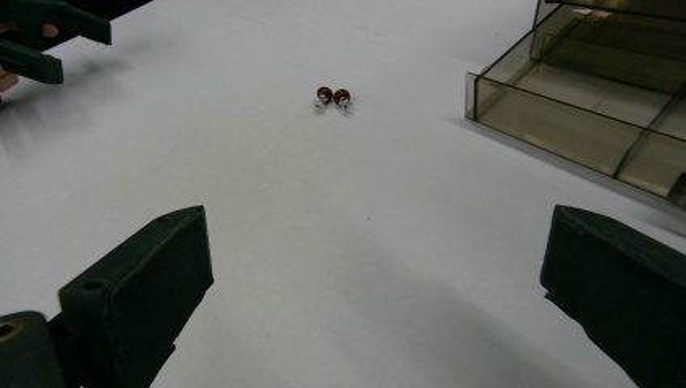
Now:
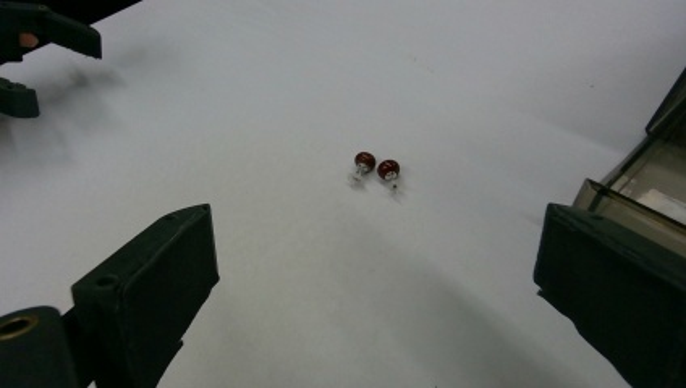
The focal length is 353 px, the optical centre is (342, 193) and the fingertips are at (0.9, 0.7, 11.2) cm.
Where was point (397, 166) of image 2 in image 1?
[347, 93]
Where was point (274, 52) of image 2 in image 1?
[255, 34]
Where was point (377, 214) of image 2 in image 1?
[335, 131]
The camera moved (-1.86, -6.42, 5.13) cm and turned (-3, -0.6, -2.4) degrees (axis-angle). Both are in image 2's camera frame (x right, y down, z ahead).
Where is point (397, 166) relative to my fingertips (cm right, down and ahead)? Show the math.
Match in image 1: (347, 93)
Lens distortion: small
With the camera's turn undone = (347, 93) rotated by (3, 0.6, 2.4) degrees = (355, 73)
Parallax in y = 73 - 166 = -93 px
Pixels from centre = 73 - 193 = -120 px
Depth = (focal length · move down - pixels from centre · move ahead) / parallax = (353 · (-6.42) - (-120) · 5.13) / (-93) = (-2266.26 - (-615.6)) / (-93) = -1650.66 / (-93) = 17.7 cm
Right of the camera = (x - centre x) · depth / focal length = (397 - 342) · 17.7 / 353 = 2.8 cm
Down from the camera = (y - centre y) · depth / focal length = (166 - 193) · 17.7 / 353 = -1.4 cm
Offset = (right, down, depth) - fingertips = (2.8, -1.4, 17.7) - (0.9, 0.7, 11.2) = (1.9, -2.1, 6.5) cm
If I closed now, would that point be between the fingertips? no
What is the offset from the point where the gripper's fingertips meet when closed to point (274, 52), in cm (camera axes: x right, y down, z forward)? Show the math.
Match in image 1: (255, 34)
Lens distortion: small
With the camera's turn undone = (255, 34) rotated by (3, 0.6, 2.4) degrees = (264, 8)
Parallax in y = 8 - 52 = -44 px
Pixels from centre = 8 - 193 = -185 px
Depth = (focal length · move down - pixels from centre · move ahead) / parallax = (353 · (-6.42) - (-185) · 5.13) / (-44) = (-2266.26 - (-949.05)) / (-44) = -1317.21 / (-44) = 29.9 cm
Right of the camera = (x - centre x) · depth / focal length = (274 - 342) · 29.9 / 353 = -5.8 cm
Down from the camera = (y - centre y) · depth / focal length = (52 - 193) · 29.9 / 353 = -11.9 cm
Offset = (right, down, depth) - fingertips = (-5.8, -11.9, 29.9) - (0.9, 0.7, 11.2) = (-6.7, -12.6, 18.7) cm
If I closed now, would that point be between the fingertips? no
